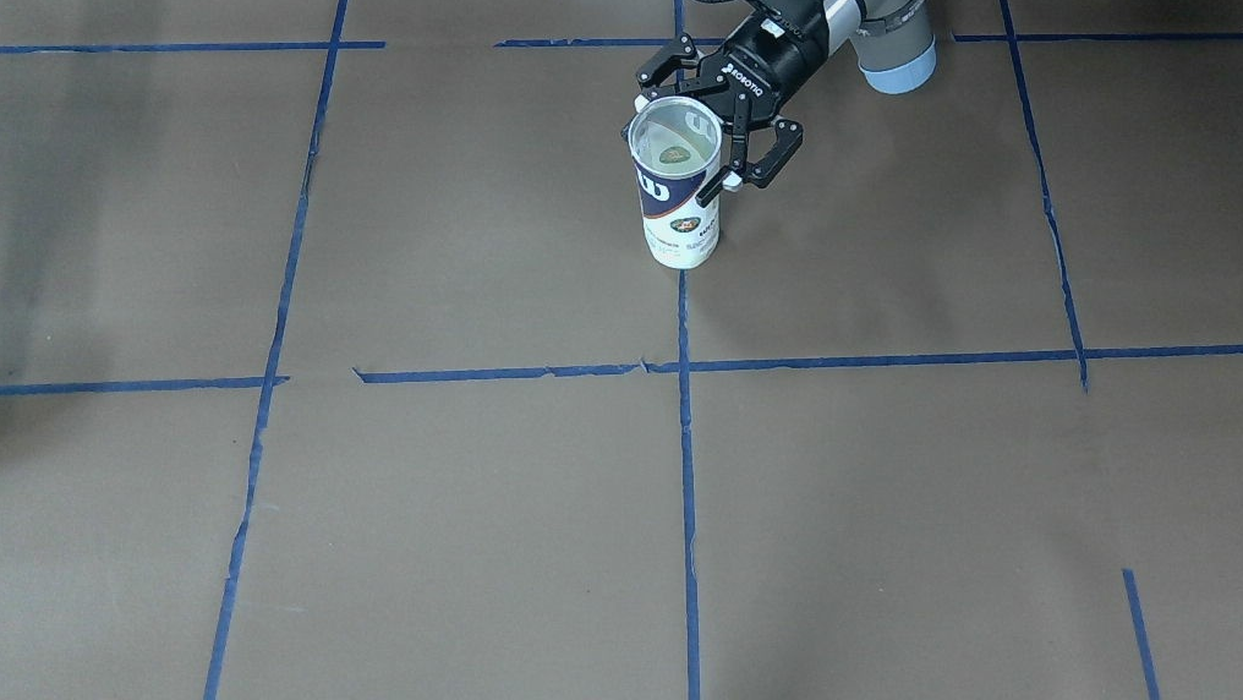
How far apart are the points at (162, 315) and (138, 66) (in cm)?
31.0
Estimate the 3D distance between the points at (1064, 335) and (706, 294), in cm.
37.1
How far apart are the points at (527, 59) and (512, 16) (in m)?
0.073
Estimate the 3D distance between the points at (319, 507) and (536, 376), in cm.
22.0
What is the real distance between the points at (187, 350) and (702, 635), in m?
0.562
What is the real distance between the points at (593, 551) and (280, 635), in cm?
27.1
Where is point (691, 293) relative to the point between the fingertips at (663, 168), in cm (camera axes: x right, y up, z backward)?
1.5, -11.0, -15.3
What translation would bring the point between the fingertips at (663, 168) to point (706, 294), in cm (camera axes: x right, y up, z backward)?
3.0, -11.2, -15.3
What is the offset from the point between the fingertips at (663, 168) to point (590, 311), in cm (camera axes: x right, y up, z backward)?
-8.7, -12.8, -13.7
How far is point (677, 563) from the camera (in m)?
0.757
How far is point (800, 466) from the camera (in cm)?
79.8
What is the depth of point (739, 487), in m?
0.785
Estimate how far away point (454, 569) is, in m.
0.751
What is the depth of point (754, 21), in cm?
71.0
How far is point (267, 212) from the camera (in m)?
0.882
